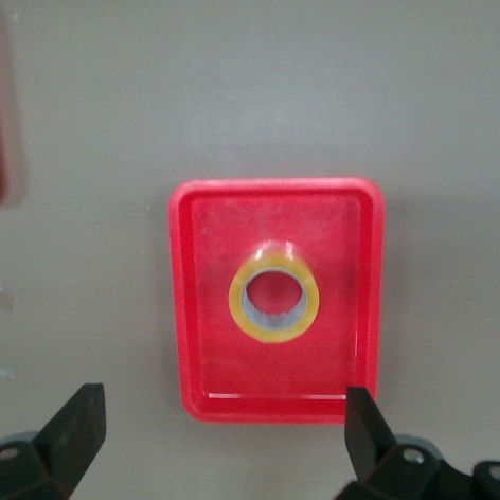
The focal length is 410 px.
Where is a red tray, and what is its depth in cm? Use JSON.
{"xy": [244, 375], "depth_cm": 58.1}
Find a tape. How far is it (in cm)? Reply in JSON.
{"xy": [269, 327], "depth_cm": 51.6}
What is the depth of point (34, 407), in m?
0.61
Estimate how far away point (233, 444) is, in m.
0.60
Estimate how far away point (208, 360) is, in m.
0.58
